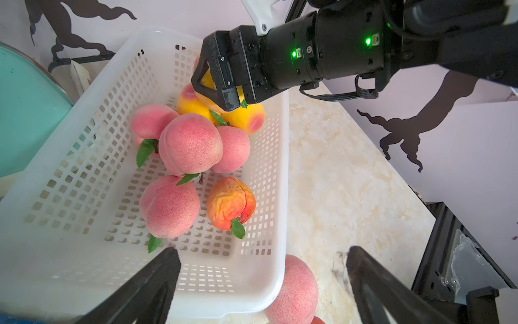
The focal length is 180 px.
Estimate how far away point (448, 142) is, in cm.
48.7
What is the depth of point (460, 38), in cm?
10.2
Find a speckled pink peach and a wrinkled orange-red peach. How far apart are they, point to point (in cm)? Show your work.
Speckled pink peach: at (170, 203), depth ≈ 21.1 cm
Wrinkled orange-red peach: at (231, 201), depth ≈ 24.8 cm
Gap in the image plane ≈ 6.6 cm
Depth gap = 24.8 − 21.1 = 3.7 cm
Distance = √(gap in the image plane² + depth gap²) = √(6.6² + 3.7²) = 7.6 cm
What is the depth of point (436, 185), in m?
0.55
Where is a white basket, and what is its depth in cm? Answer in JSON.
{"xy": [74, 234], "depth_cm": 20.2}
